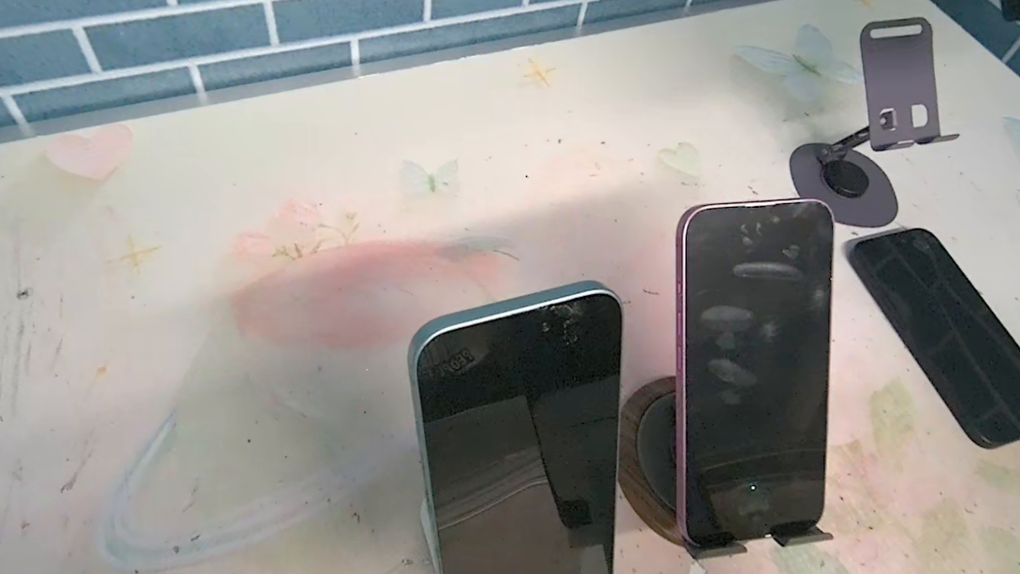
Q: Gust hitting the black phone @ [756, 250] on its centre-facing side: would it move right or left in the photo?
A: right
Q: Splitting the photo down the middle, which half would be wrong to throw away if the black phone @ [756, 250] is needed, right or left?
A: right
